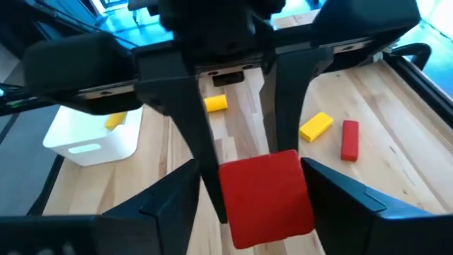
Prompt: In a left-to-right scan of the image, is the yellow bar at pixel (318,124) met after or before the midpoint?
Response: after

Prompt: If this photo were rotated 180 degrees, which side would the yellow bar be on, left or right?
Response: left

